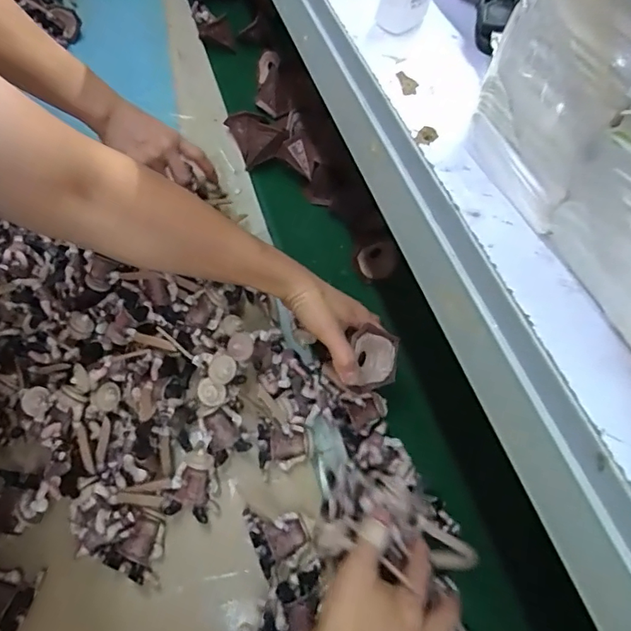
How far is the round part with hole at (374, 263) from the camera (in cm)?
60.1
